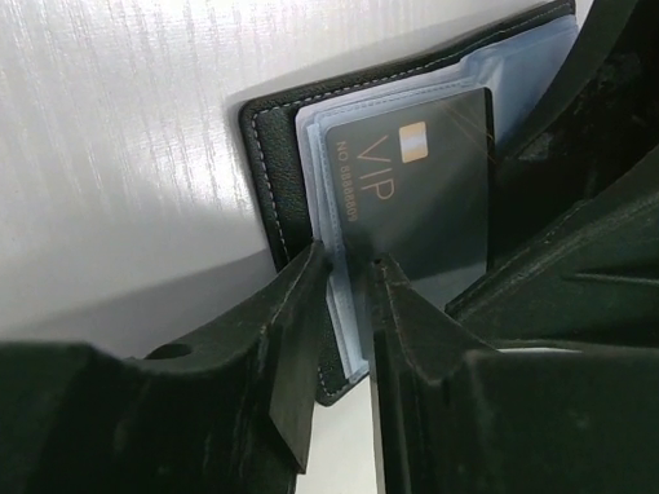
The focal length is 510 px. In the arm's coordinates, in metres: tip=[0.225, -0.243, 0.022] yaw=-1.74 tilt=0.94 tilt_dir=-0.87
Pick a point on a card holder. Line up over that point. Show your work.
Card holder: pixel (268, 117)
Going straight down, the gripper lands at: (335, 262)
Error right in the picture ≈ -0.020 m
Error up in the picture ≈ 0.043 m
Picture right, in the arm's axes = (cos(yaw), sin(yaw)) = (cos(-1.74), sin(-1.74)) = (-0.168, -0.986)
Picture up, in the arm's axes = (-sin(yaw), cos(yaw)) = (0.986, -0.168)
Move = error right × picture right + error up × picture up = -0.020 × (-0.168, -0.986) + 0.043 × (0.986, -0.168) = (0.046, 0.012) m
Goal = tip + move = (0.225, -0.243) + (0.046, 0.012) = (0.271, -0.231) m
Distance to move = √(0.046² + 0.012²) = 0.048 m
Lined up before moving (within 0.02 m)? 0.048 ≥ 0.02, so no
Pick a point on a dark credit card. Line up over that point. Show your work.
Dark credit card: pixel (411, 167)
Going straight down, the gripper lands at: (335, 262)
Error right in the picture ≈ 0.026 m
Error up in the picture ≈ 0.027 m
Picture right, in the arm's axes = (cos(yaw), sin(yaw)) = (cos(-1.74), sin(-1.74)) = (-0.168, -0.986)
Picture up, in the arm's axes = (-sin(yaw), cos(yaw)) = (0.986, -0.168)
Move = error right × picture right + error up × picture up = 0.026 × (-0.168, -0.986) + 0.027 × (0.986, -0.168) = (0.022, -0.030) m
Goal = tip + move = (0.225, -0.243) + (0.022, -0.030) = (0.247, -0.273) m
Distance to move = √(0.022² + (-0.030)²) = 0.037 m
Lined up before moving (within 0.02 m)? 0.037 ≥ 0.02, so no
